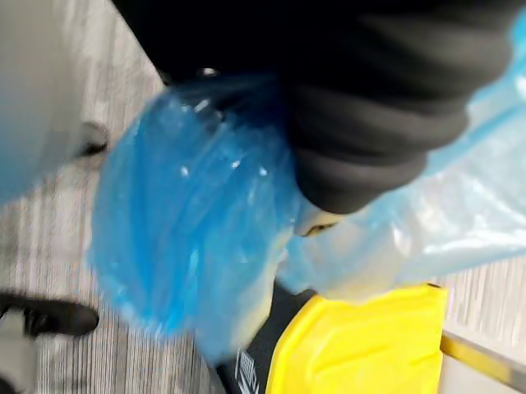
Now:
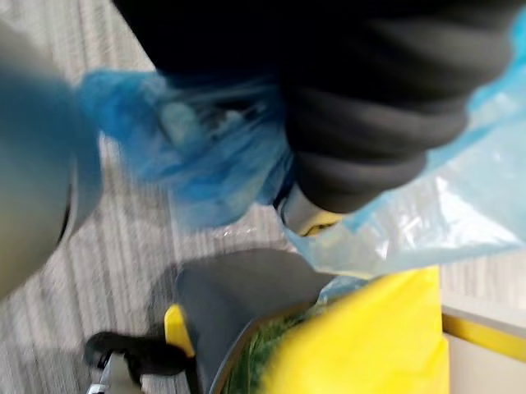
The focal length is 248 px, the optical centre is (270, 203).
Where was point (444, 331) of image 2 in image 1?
[441, 349]
